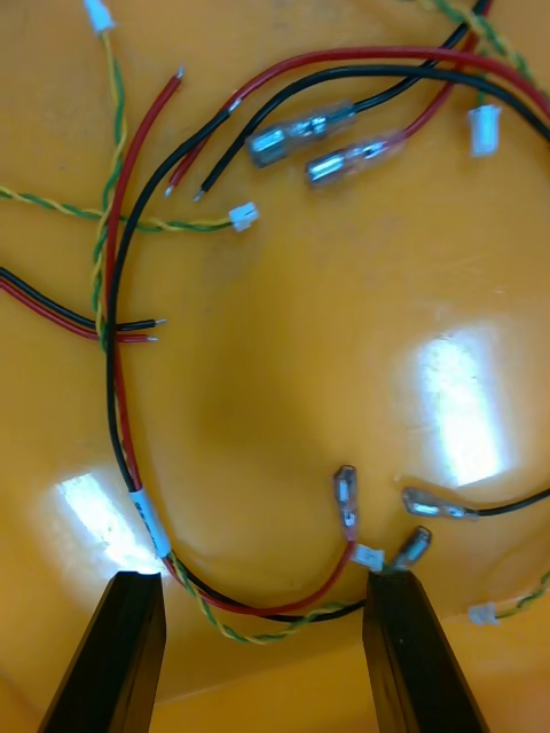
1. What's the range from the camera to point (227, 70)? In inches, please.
That's 3.6 in.
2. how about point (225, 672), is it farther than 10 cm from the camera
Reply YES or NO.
YES
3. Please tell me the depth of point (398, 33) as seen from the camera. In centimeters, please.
That's 8.8 cm.
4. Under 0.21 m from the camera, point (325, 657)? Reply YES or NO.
YES
